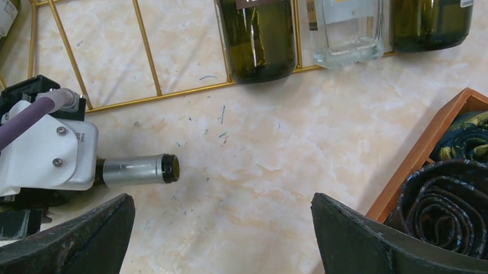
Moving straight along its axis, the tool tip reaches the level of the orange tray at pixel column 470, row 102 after 5.7 in.
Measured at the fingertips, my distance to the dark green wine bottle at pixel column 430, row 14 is 11.7 in.
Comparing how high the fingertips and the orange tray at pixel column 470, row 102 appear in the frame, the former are lower.
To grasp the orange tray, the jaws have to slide right.
